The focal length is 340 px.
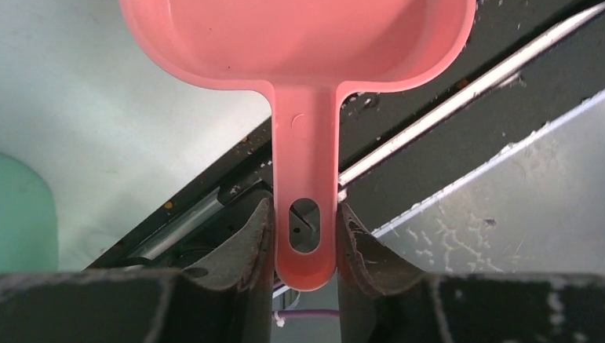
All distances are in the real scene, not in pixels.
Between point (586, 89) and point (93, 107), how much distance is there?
0.362 meters

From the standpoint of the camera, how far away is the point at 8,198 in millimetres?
240

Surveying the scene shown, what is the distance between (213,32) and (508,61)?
8.08 inches

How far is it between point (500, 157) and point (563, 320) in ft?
0.923

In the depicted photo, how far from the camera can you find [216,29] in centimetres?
14.9

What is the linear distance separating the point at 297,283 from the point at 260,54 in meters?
0.100

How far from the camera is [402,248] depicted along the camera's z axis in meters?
0.325

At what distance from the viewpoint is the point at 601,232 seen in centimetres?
33.0

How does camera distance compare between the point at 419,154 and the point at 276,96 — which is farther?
the point at 419,154

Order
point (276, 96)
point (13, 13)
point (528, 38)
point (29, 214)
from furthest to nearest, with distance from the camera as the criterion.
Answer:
point (29, 214) > point (528, 38) > point (13, 13) > point (276, 96)

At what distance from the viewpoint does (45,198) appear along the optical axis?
0.876ft

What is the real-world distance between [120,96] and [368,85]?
0.622 feet

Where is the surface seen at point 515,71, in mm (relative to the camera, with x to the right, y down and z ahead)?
(155, -73, 236)

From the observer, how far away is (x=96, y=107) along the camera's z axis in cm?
24.0

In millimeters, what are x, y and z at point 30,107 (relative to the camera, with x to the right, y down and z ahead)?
(-188, -44, 238)

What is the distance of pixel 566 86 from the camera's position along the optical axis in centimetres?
24.3

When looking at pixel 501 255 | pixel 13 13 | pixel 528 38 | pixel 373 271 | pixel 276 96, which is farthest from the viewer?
pixel 501 255

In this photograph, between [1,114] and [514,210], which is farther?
[514,210]

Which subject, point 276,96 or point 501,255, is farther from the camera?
point 501,255

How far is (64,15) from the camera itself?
0.208 metres

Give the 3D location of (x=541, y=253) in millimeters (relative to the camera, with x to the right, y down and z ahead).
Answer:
(251, 87, 342)

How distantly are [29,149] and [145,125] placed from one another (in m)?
0.090

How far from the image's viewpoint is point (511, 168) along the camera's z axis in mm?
281
